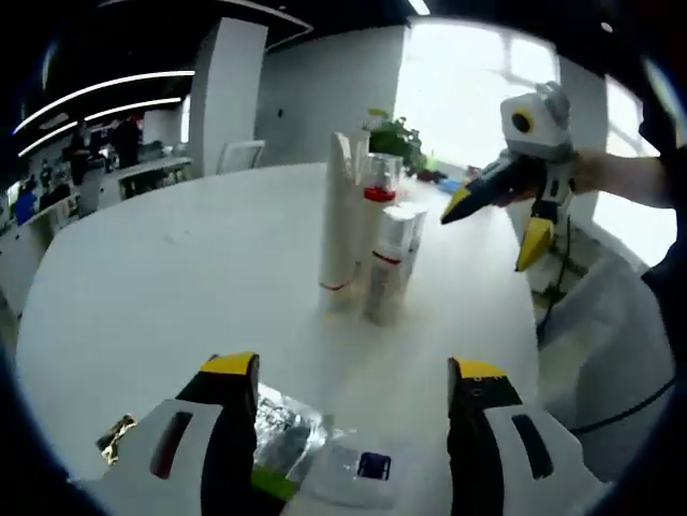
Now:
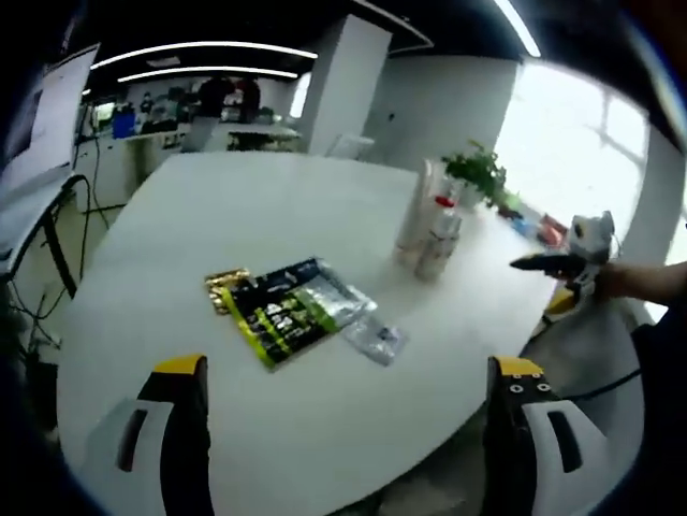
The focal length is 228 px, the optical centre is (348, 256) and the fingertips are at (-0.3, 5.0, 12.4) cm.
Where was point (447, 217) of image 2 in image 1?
[394, 222]
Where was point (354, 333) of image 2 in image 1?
[323, 484]
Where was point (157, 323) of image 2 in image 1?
out of view
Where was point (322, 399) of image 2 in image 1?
out of view
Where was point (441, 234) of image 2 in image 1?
[394, 254]
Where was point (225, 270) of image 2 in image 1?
[119, 417]
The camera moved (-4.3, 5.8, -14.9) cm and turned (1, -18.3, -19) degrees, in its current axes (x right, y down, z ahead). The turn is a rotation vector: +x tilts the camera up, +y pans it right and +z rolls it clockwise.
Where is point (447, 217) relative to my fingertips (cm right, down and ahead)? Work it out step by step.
In image 1: (394, 222)
Lens distortion: too large to triangulate
Estimated depth ≈ 31.8 cm
Right of the camera ≈ 14.9 cm
Down from the camera ≈ -5.8 cm
Offset = (right, down, depth) − fingertips = (14.9, -5.8, 31.8) − (-0.3, 5.0, 12.4) = (15.2, -10.8, 19.4) cm
Is that point where the fingertips would close? no
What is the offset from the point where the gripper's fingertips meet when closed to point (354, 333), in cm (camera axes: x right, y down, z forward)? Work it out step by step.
In image 1: (323, 484)
Lens distortion: too large to triangulate
Estimated depth ≈ 24.8 cm
Right of the camera ≈ 0.7 cm
Down from the camera ≈ 8.7 cm
Offset = (right, down, depth) − fingertips = (0.7, 8.7, 24.8) − (-0.3, 5.0, 12.4) = (1.0, 3.7, 12.4) cm
Is that point where the fingertips would close? no
